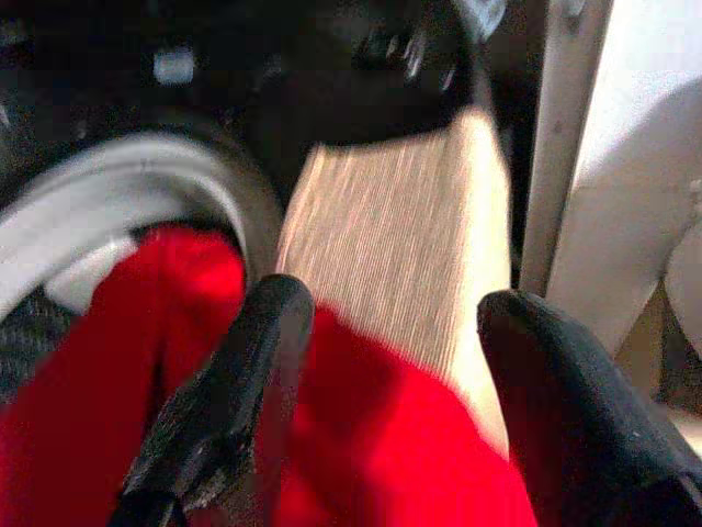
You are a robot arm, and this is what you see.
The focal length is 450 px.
[request] Determine whether the point at x=200, y=114 is positioned farther from the camera than the washer drum at x=133, y=198.
[reply] no
[request] For this image, determine the depth of the point at x=182, y=132. (Unit: cm)
[reply] 39.4
[request] Report the depth value at the point at x=611, y=474. (Unit: cm)
[reply] 5.7
[request] Which of the two, the point at x=90, y=154 or the point at x=383, y=449, is further from the camera?
[reply] point at x=90, y=154
